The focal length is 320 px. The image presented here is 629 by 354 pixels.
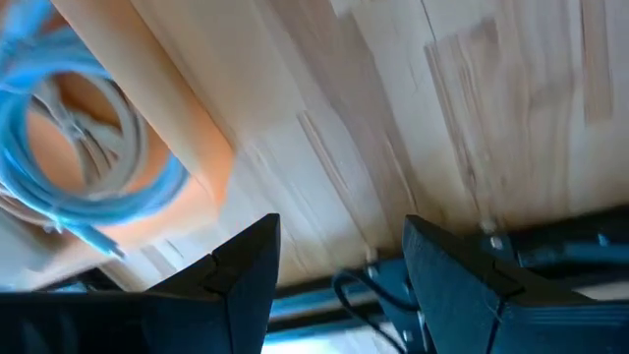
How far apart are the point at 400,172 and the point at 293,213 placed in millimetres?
105

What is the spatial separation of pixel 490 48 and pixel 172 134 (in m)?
0.21

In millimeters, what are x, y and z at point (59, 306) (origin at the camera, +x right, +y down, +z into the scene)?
(-28, 14, 34)

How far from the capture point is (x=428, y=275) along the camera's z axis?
8.7cm

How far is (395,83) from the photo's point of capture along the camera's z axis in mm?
225

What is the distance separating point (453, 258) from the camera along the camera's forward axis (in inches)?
2.95

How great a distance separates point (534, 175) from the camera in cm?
25.2

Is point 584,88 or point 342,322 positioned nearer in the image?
point 584,88

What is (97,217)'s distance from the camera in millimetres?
233

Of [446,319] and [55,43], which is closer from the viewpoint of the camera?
[446,319]

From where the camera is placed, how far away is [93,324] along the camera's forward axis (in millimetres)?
35

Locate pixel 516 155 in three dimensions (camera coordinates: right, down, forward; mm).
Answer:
(154, -19, 244)

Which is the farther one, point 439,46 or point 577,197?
point 577,197

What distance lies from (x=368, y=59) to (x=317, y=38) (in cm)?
3.7

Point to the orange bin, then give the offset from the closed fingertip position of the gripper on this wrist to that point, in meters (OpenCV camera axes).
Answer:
(197, 167), offset (-0.089, -0.027, 0.099)

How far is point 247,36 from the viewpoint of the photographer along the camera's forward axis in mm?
219

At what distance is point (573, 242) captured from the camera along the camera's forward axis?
258 mm

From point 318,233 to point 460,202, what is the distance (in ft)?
0.43
